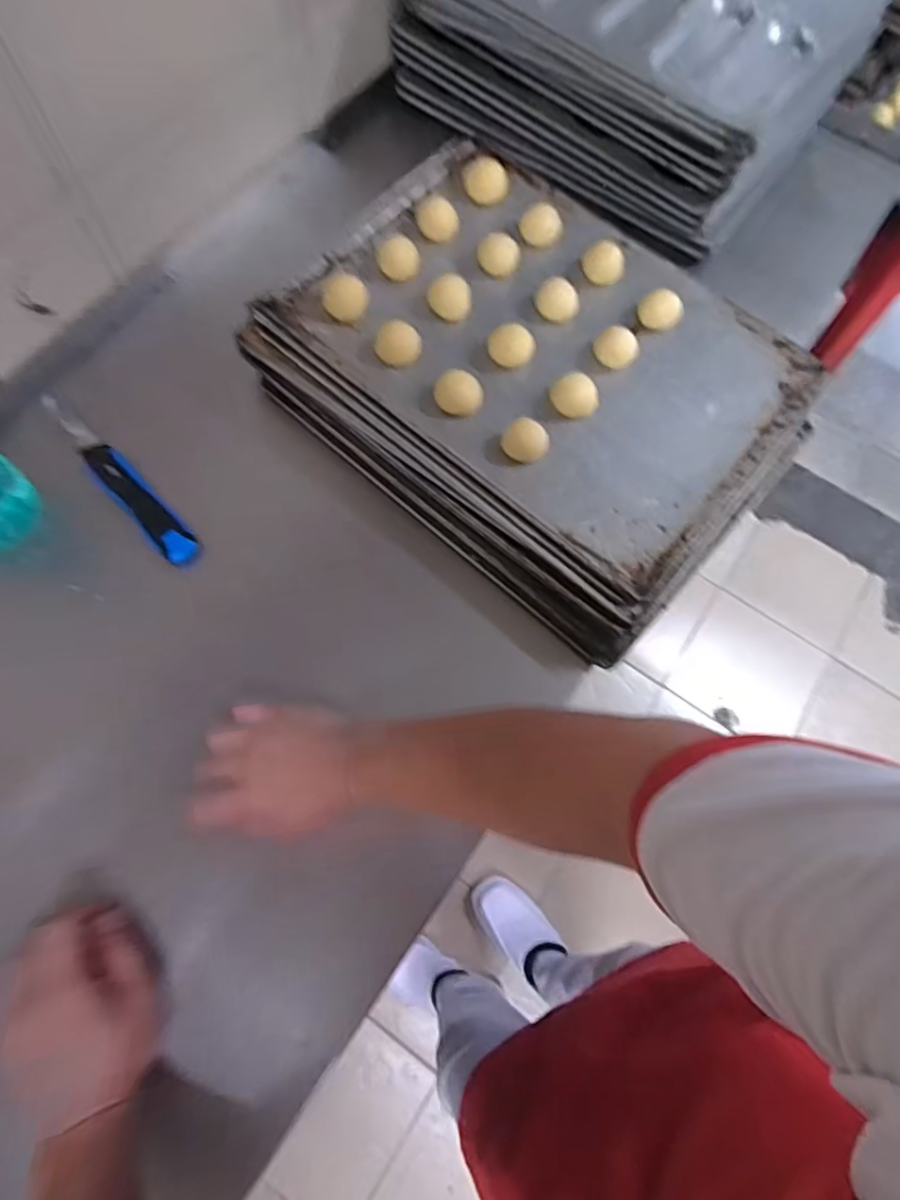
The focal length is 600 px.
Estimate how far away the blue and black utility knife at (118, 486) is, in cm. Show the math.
Edges: (49, 395), (193, 563)
Physical size across the view ≈ 20.8 cm
Size in the image = sqrt((193 - 49)^2 + (563 - 395)^2) = 221 px
Distance from the camera = focal length * physical size / size in the image = 600 * 20.8 / 221 = 56.5 cm
